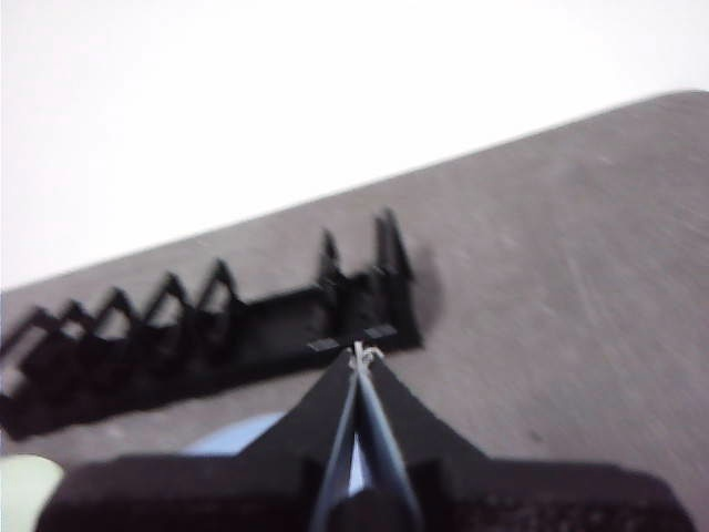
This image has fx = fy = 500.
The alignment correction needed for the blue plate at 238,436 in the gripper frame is 9cm left and 19cm down.
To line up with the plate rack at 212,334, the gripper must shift left.
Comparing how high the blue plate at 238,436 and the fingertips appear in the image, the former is lower.
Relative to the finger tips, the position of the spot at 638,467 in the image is lower.
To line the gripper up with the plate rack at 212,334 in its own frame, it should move 14cm left and 16cm down.
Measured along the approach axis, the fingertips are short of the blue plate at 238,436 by 19cm.
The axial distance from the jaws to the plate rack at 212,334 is 30cm.
